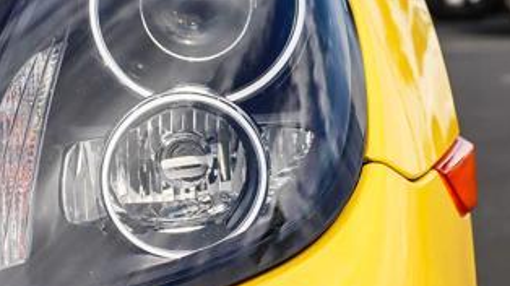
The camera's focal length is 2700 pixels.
How far away from the viewer does the clear turn signal lens seen at (8, 171) sit (m)? Leave out the unit.
2.39

In this picture, how far from the camera is the amber turn signal lens seen at (460, 174) (m)? Leave out the unit.
2.57

Work out how far the headlight assembly seen at (138, 119) is from the camera's viewpoint. Report lengths in m. Leave out the unit.
2.40

Could you estimate how far the spot at pixel (67, 28) is from the camera (m)? Leave out the unit.
2.45

The spot at pixel (410, 169) — depth (m)? Leave out the unit.
2.41

Say the depth of the spot at pixel (437, 238). Report lengths in m. Leave out the unit.
2.42

From where this photo was taken, how far away is the spot at pixel (398, 116) (m)? Leave out the unit.
2.44

